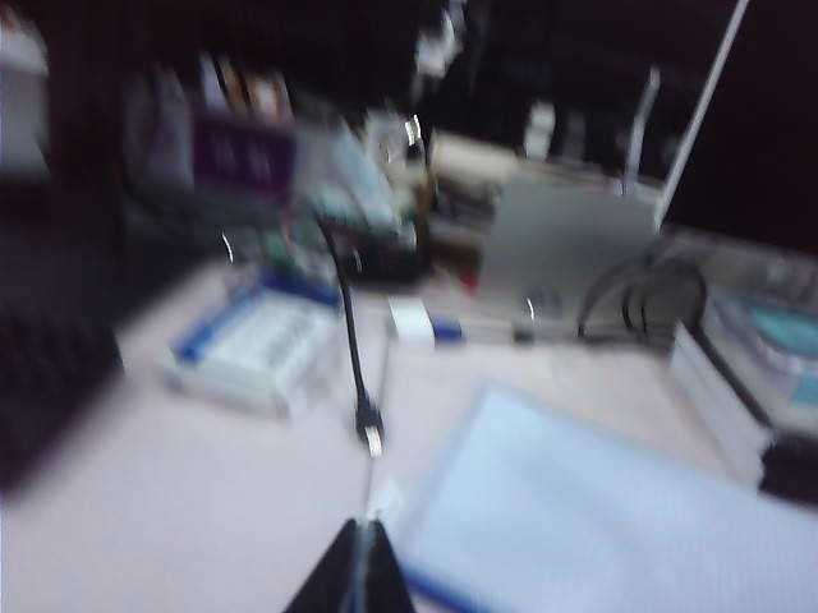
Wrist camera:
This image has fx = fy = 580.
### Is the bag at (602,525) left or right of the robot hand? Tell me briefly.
From what I can see, right.

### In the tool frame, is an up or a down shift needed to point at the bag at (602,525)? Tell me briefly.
The gripper should go down.

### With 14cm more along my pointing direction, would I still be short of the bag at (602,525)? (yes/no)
yes

